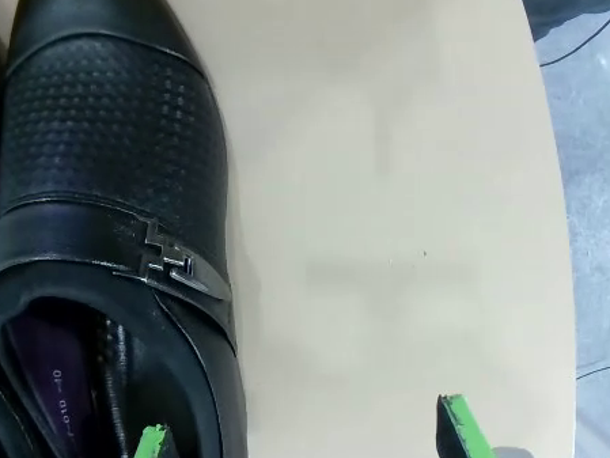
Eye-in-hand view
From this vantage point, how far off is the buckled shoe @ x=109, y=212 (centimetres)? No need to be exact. 15cm.
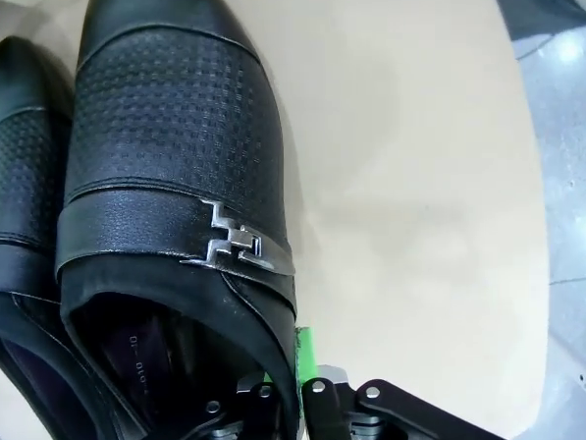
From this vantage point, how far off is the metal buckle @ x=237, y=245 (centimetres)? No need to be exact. 10cm.
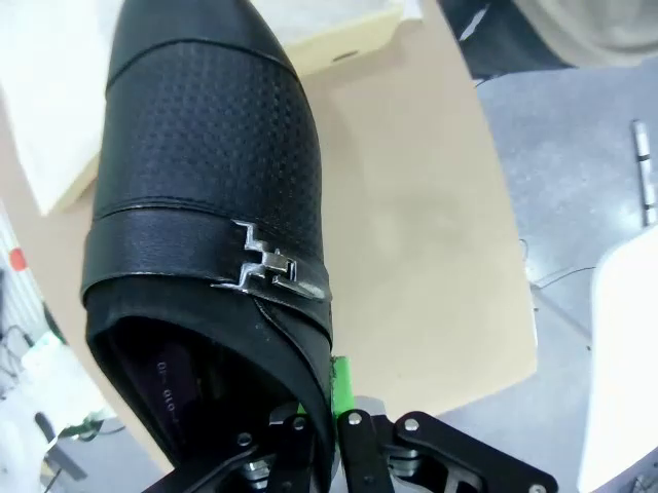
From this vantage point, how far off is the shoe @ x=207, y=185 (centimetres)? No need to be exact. 10cm.
